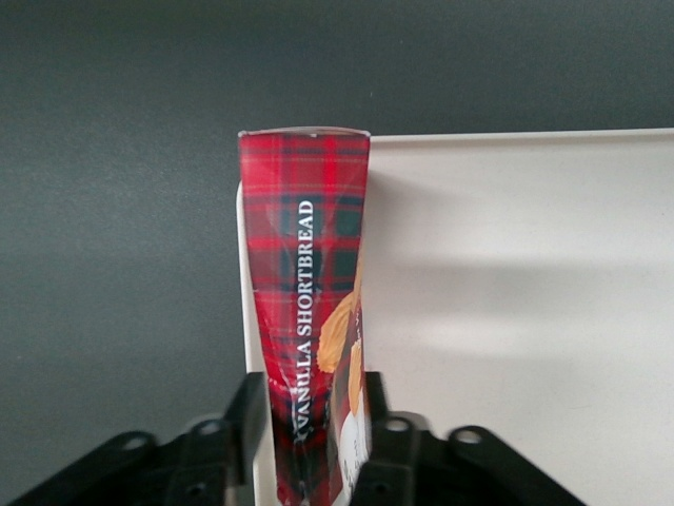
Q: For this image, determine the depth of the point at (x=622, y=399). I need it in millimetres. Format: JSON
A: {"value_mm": 241}
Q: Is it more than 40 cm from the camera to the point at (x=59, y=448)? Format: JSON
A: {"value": false}
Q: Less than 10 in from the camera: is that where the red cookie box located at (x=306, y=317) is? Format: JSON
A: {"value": true}
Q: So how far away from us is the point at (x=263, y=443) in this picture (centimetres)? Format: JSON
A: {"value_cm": 23.6}
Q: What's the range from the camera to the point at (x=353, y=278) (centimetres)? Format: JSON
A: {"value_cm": 12.9}
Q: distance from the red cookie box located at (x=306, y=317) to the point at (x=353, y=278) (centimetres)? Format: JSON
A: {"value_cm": 1.9}
